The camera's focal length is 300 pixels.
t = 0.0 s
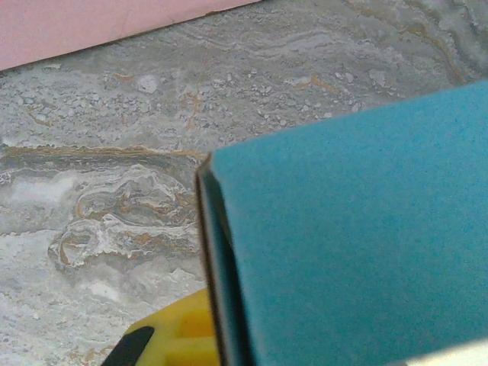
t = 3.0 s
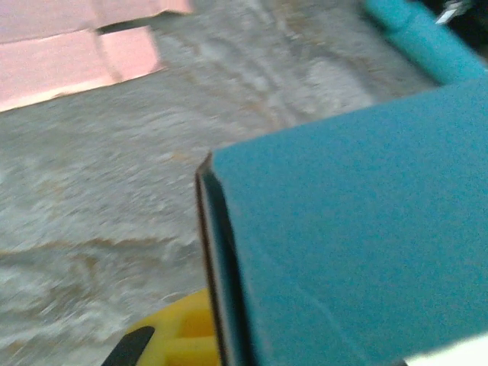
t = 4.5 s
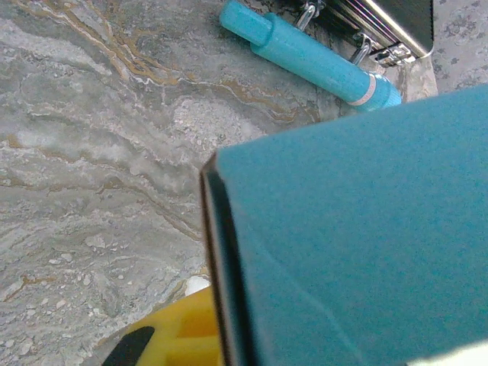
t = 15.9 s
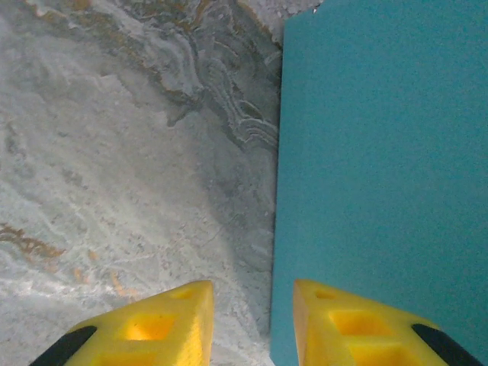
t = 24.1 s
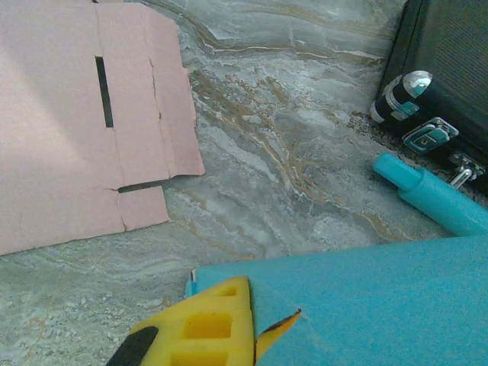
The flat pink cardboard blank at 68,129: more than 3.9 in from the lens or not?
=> yes
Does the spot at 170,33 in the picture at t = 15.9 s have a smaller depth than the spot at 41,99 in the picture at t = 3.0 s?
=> yes
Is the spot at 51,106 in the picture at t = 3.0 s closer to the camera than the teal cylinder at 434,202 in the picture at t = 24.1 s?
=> yes
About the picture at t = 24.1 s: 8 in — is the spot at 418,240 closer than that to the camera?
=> no
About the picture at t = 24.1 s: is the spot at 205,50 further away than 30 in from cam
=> no
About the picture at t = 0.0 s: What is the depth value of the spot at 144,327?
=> 2.5 in
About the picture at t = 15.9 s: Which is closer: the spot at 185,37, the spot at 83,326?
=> the spot at 83,326
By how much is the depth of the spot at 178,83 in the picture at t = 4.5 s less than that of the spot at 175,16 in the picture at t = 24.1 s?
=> 2.3 in
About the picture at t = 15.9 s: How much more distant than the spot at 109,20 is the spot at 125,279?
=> 0.9 in
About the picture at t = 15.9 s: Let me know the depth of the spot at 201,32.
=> 5.0 in
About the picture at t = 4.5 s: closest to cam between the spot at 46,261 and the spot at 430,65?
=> the spot at 46,261
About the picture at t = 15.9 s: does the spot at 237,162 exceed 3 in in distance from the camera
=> yes
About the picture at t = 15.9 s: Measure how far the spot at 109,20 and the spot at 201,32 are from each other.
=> 1.4 in
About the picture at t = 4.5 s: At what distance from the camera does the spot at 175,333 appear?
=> 2.5 in
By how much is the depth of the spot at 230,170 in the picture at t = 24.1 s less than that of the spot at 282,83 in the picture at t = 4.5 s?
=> 1.7 in
